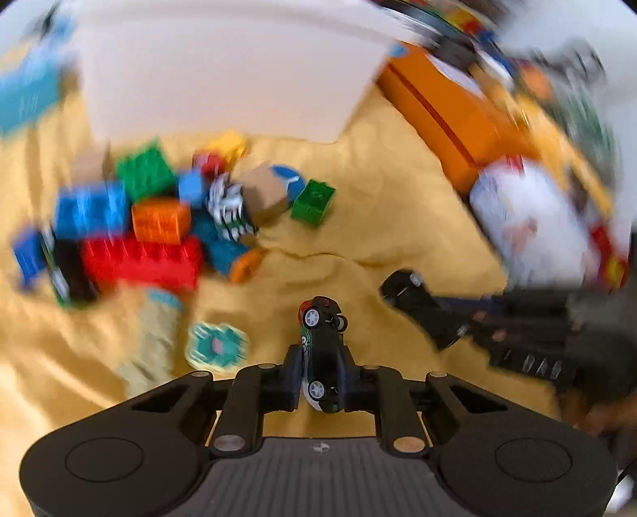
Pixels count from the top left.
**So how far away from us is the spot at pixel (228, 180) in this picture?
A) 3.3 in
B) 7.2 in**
B)

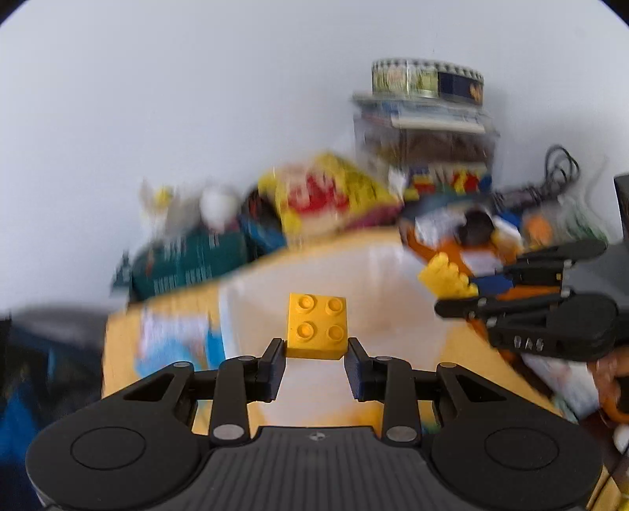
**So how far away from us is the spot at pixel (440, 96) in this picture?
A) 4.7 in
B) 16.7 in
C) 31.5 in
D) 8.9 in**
B)

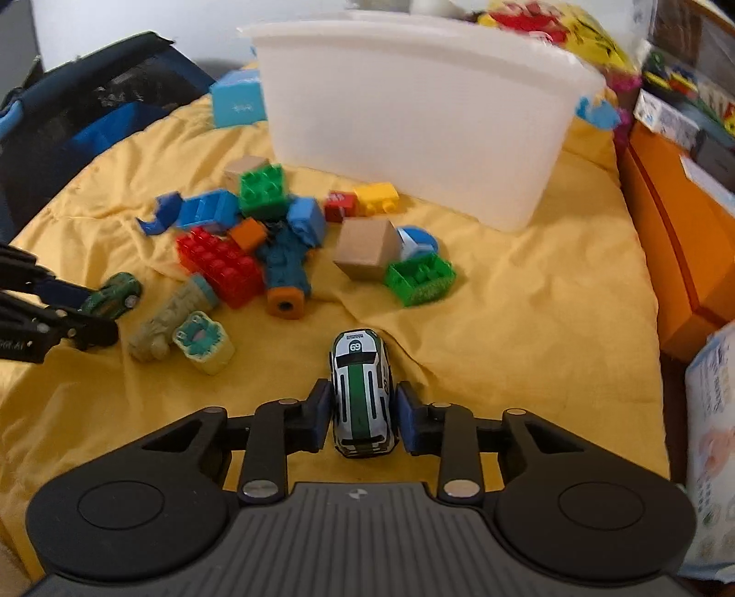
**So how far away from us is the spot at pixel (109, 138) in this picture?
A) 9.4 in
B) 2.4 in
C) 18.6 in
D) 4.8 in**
C)

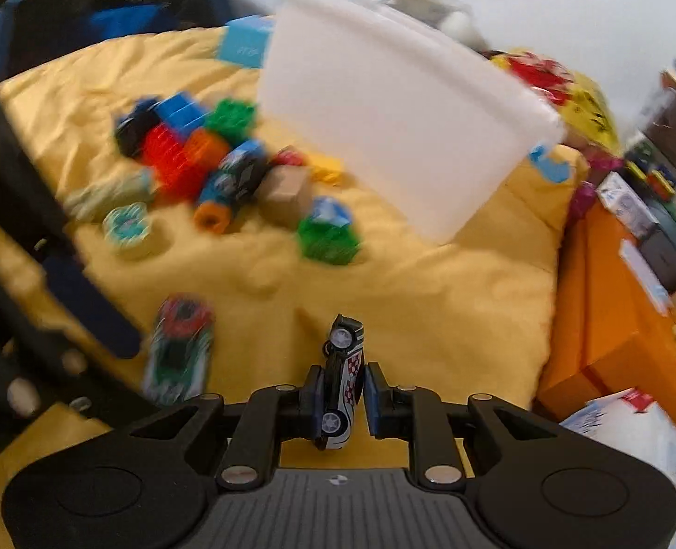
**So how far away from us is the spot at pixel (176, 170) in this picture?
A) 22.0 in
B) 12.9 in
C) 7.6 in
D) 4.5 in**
C)

